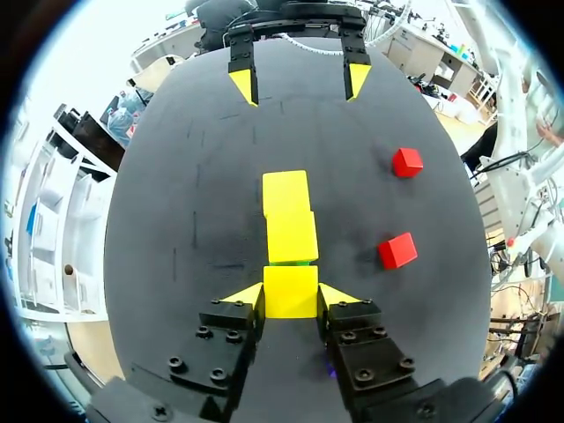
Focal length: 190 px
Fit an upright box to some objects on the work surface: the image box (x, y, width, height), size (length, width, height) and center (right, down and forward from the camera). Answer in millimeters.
red cube: [377, 233, 41, 37]; [36, 31, 29]; [125, 44, 173] mm
red cube: [392, 148, 31, 30]; [35, 32, 31]; [168, -66, 206] mm

